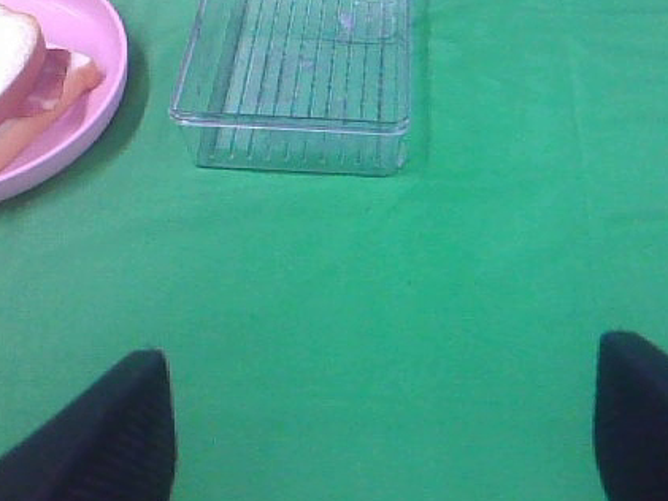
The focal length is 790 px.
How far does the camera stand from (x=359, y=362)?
390 mm

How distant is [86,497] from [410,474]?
0.285 metres

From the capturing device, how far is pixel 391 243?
431mm

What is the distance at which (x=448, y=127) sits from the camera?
482 millimetres

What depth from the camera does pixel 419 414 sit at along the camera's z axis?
37.5 cm

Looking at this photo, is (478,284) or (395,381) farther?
(478,284)

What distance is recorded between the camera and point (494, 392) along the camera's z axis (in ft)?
1.250

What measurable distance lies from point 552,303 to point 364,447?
12.5cm

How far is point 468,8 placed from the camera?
54.9cm

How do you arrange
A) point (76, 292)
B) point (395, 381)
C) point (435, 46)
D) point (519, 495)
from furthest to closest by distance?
1. point (435, 46)
2. point (76, 292)
3. point (395, 381)
4. point (519, 495)

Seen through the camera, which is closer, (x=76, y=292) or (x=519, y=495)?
(x=519, y=495)

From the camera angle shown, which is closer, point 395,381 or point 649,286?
point 395,381

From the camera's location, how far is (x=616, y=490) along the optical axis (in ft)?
0.374

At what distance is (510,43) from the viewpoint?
0.528 m

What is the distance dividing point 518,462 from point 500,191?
15.8 cm

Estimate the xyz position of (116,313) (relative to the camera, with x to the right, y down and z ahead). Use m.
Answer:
(-0.108, 0.031, 0.407)

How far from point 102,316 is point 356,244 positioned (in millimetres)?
134

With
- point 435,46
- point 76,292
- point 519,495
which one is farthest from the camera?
point 435,46

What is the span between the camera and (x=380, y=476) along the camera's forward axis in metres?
0.359

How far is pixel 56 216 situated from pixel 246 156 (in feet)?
0.353

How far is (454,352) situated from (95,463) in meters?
0.313

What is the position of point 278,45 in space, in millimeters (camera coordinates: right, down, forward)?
(-37, -138, 527)

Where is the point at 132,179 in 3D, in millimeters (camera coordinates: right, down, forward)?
(-115, -41, 458)
